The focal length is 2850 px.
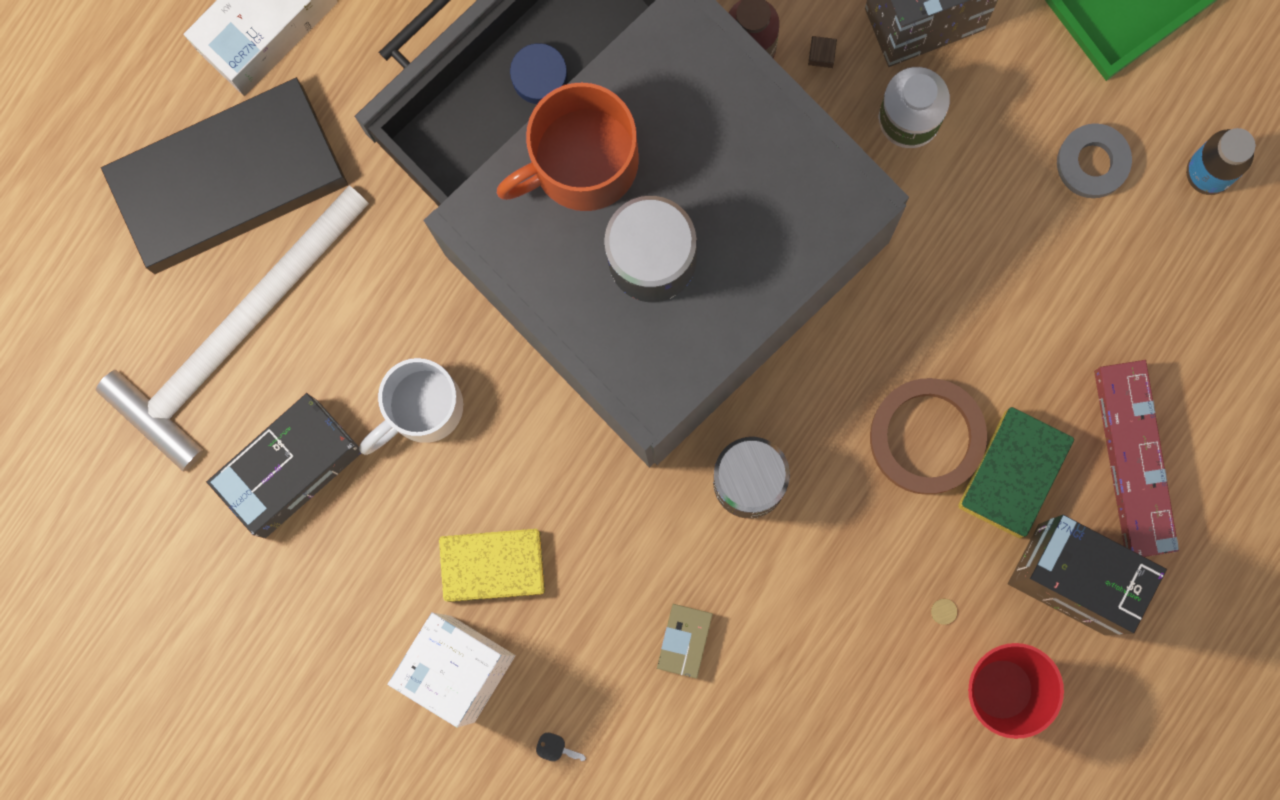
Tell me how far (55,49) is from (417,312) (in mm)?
419

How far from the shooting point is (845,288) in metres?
2.61

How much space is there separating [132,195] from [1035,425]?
2.764 ft

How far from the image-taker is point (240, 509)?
252.4cm

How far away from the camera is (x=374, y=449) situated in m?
2.57

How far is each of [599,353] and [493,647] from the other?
0.28m

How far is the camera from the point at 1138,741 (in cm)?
256.7

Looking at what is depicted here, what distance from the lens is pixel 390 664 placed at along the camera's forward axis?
2586 mm

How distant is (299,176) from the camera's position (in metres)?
2.58

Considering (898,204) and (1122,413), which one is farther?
(1122,413)

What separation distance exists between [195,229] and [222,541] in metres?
0.28

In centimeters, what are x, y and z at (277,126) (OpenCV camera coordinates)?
(-33.0, -24.9, 258.7)

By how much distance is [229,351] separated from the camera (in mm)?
2598

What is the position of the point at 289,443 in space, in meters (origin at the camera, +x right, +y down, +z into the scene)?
(-0.311, 0.039, 2.529)

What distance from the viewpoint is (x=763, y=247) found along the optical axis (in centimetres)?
239.7
